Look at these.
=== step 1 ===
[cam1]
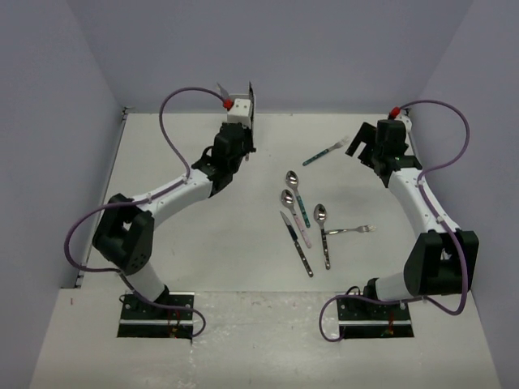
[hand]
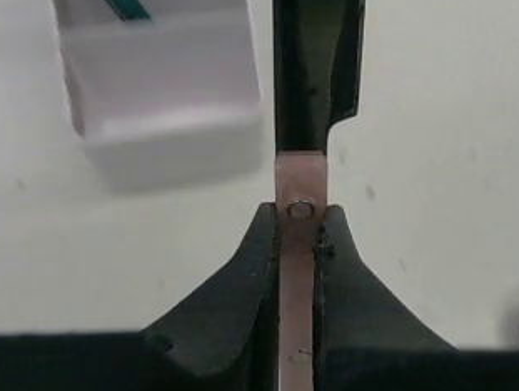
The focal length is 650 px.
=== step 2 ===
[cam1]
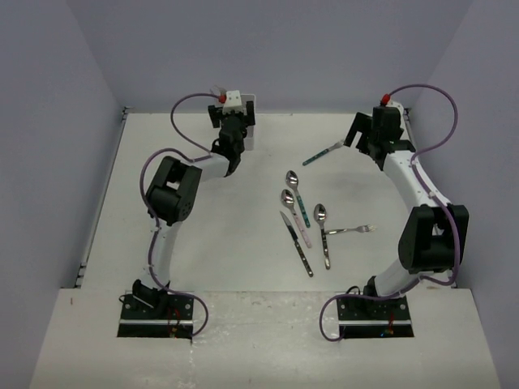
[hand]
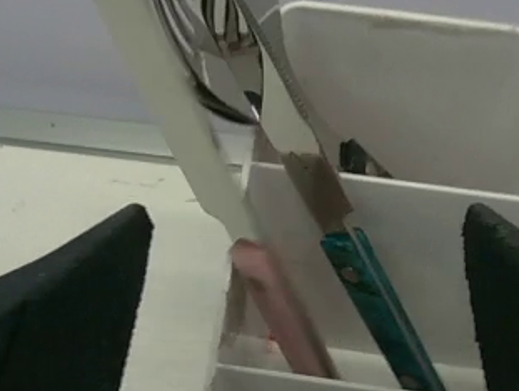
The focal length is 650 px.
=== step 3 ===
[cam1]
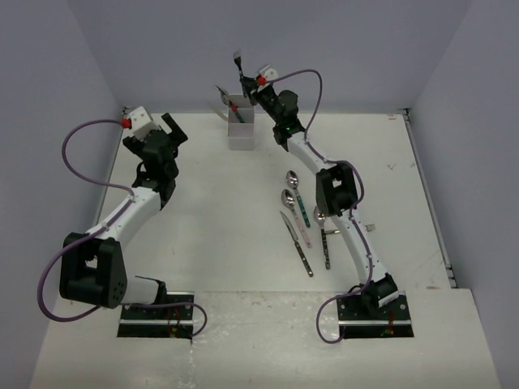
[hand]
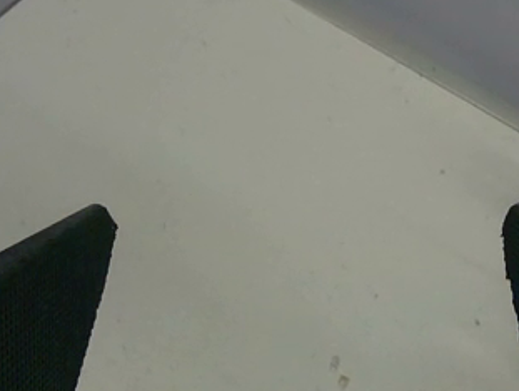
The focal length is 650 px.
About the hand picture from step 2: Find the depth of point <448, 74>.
198 mm
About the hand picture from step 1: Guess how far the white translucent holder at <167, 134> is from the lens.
323 mm
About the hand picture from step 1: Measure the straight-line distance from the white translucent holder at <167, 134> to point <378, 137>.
136 mm
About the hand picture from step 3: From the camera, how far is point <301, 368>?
372 mm
